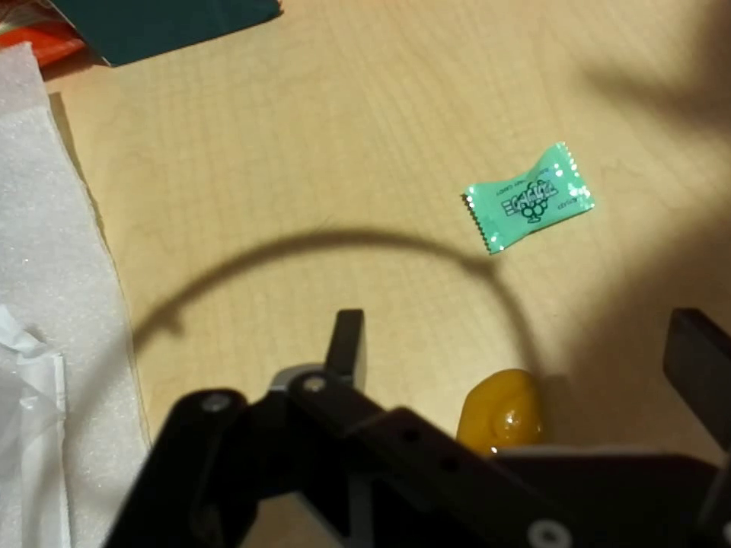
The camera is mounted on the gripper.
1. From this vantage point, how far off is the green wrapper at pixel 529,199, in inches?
10.5 in
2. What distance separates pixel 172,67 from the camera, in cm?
34.6 cm
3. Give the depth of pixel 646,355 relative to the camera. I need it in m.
0.243 m
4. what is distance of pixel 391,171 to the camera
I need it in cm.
29.8 cm
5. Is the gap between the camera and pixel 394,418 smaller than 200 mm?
Yes
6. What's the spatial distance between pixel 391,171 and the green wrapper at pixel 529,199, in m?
0.075 m
